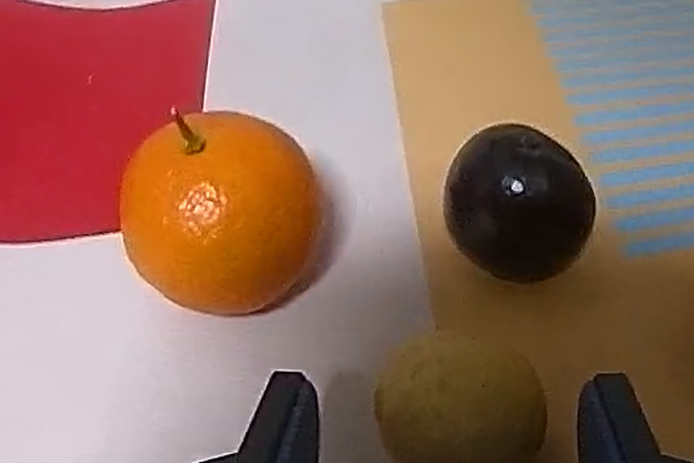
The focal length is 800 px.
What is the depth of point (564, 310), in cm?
15.3
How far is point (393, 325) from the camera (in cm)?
15.2
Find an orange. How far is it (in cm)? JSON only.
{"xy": [221, 208], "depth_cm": 13.6}
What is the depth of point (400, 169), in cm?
18.0
